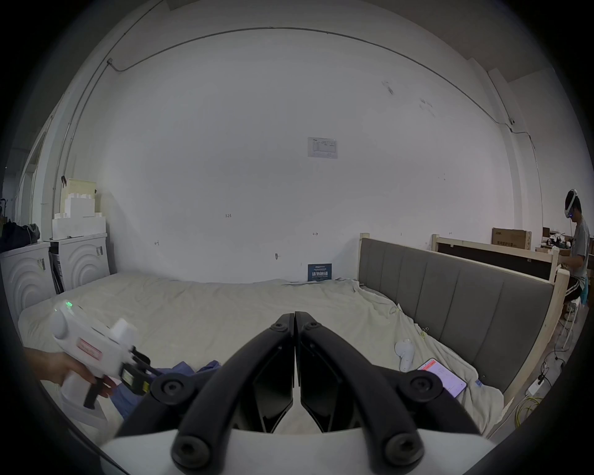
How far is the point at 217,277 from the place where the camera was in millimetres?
1195

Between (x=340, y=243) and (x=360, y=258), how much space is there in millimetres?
191

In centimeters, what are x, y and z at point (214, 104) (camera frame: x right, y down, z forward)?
(-68.1, -109.5, 106.6)

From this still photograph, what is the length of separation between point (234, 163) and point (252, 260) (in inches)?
28.00

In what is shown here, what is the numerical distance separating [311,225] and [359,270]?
1.515 ft

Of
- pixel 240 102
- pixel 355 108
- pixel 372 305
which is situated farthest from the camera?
pixel 355 108

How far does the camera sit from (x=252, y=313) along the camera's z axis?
0.735 metres

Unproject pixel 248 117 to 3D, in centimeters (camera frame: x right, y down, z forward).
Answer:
(-37.5, -92.7, 111.1)

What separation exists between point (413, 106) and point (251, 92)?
159.5cm

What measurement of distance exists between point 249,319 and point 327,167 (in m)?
1.098

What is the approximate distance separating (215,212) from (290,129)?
0.830 m

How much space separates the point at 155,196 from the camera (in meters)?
1.093

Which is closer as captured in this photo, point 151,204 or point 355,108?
point 151,204

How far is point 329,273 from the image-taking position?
4.198 ft

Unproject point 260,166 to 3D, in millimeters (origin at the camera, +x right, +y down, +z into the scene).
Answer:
(-263, -508, 1163)

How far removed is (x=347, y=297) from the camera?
869 mm

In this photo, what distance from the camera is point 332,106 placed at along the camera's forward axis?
1158 millimetres

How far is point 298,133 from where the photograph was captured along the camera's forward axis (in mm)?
1163

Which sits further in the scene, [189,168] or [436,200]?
[436,200]

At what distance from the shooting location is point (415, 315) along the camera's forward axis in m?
0.554

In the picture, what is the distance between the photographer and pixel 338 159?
1212 millimetres

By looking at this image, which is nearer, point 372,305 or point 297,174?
point 372,305

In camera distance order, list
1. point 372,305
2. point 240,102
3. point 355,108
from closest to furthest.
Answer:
point 372,305 → point 240,102 → point 355,108
